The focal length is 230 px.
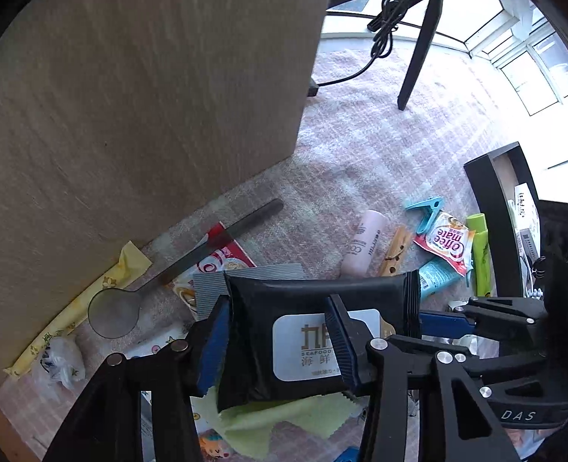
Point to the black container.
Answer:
(487, 195)

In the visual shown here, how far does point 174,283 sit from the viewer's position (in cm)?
13.5

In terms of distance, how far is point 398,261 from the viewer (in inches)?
6.82

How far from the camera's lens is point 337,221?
17.9 centimetres

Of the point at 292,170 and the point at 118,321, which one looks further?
the point at 292,170

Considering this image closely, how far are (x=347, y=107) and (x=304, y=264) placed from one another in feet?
0.53

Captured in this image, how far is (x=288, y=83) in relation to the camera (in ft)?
0.34

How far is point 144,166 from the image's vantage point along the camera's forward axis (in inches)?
3.48

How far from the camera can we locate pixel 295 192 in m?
0.17

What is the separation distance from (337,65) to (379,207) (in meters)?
0.18

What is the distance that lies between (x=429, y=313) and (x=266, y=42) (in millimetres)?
178

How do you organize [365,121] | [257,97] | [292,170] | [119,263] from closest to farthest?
[257,97], [119,263], [292,170], [365,121]

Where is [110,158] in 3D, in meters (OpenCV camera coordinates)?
(-0.070, -0.030, 0.070)

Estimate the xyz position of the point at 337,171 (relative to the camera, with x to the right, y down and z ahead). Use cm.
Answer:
(4.4, -5.0, 18.5)

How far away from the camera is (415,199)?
0.669 feet

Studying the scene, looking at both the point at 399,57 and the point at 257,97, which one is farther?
the point at 399,57

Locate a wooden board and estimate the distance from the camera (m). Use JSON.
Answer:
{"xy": [134, 117], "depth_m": 0.065}

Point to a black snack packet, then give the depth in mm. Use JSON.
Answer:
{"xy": [311, 297], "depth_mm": 126}

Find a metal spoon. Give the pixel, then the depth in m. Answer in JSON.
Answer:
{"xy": [114, 316], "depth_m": 0.116}

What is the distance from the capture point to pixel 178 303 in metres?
0.14

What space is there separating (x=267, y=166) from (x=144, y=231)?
0.10m

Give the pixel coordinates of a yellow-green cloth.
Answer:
(254, 428)
